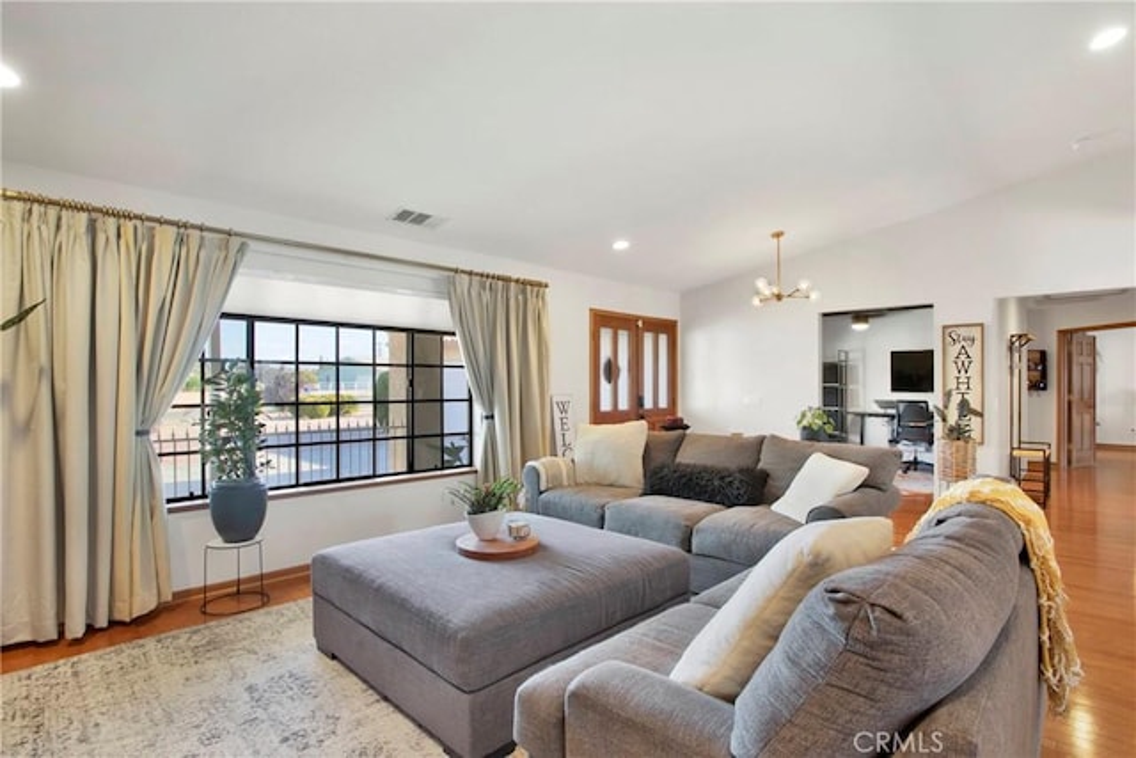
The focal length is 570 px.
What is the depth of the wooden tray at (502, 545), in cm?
258.8
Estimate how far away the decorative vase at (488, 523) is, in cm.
268.8
